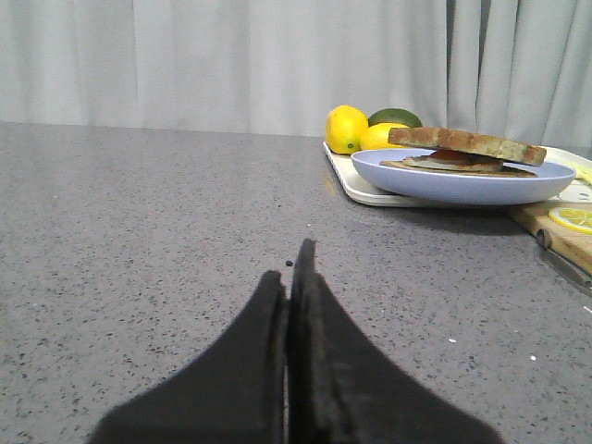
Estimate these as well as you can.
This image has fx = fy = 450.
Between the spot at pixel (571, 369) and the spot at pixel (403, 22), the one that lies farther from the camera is the spot at pixel (403, 22).
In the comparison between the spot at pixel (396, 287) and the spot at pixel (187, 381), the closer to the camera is the spot at pixel (187, 381).
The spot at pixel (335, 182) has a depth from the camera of 54.4 cm.
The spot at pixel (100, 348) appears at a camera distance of 24.7 cm.
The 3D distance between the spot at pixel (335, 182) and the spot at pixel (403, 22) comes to 33.6 cm.
